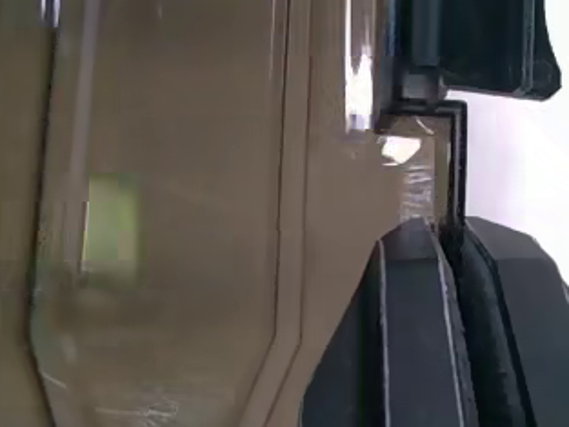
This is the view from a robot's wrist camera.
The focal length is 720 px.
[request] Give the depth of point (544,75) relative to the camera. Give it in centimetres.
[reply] 9.7
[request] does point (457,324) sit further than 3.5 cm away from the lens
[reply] yes
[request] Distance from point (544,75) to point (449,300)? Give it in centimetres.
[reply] 4.2
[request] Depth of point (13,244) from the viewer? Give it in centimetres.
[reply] 10.9
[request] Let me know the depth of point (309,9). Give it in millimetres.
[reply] 119
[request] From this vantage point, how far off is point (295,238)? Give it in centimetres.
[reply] 11.5
